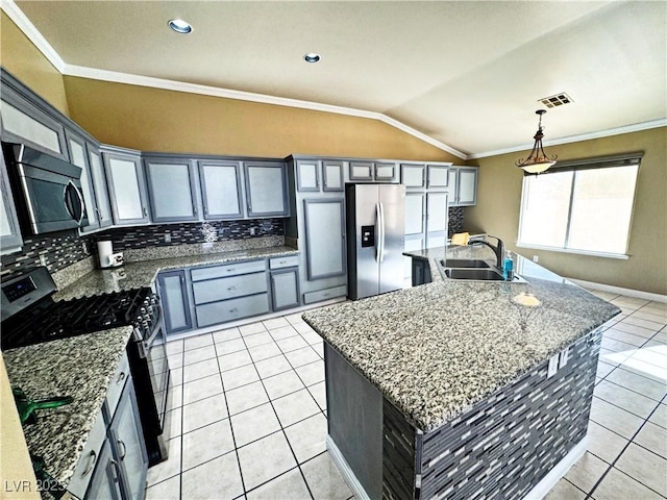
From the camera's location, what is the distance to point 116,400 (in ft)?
3.63

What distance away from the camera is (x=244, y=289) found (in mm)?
3271

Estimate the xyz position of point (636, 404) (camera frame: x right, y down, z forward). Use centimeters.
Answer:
(217, 111, 196)

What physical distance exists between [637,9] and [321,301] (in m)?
3.93

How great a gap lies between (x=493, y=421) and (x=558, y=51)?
10.5ft

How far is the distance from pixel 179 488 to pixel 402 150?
4.98m

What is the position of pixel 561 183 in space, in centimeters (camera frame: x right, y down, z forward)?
(371, -108, 444)

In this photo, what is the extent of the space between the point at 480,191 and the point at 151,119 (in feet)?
18.4

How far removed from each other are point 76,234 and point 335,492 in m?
2.89

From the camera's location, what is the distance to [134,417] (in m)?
1.35

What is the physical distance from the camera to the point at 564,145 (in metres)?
4.29

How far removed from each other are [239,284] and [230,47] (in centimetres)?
239

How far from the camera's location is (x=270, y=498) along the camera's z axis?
1410 millimetres

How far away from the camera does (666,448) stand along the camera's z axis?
1608 mm

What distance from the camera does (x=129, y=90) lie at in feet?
9.70

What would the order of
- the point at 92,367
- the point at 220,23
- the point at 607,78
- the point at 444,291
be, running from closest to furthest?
the point at 92,367, the point at 444,291, the point at 220,23, the point at 607,78

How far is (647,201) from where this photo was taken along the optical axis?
11.9 ft

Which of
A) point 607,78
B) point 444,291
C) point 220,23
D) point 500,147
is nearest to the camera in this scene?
point 444,291

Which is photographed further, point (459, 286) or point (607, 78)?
point (607, 78)

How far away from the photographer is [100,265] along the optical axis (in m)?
2.82

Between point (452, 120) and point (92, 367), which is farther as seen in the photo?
point (452, 120)

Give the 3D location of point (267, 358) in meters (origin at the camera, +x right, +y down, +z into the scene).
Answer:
(-0.64, 1.05, 2.63)

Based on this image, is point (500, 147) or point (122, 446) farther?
point (500, 147)
